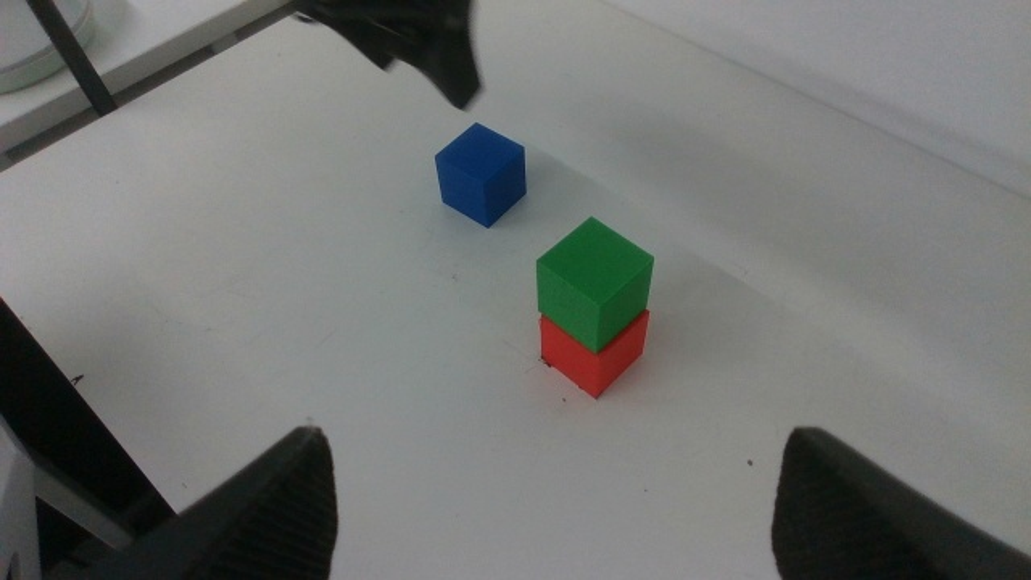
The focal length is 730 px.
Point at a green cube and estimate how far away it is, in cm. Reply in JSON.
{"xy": [596, 268], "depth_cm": 42.0}
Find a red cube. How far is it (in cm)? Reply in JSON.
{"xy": [592, 369], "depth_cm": 46.2}
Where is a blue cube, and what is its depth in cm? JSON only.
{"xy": [480, 163], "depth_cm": 55.4}
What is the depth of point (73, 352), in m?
0.523
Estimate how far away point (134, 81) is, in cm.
75.0
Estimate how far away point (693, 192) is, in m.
0.606
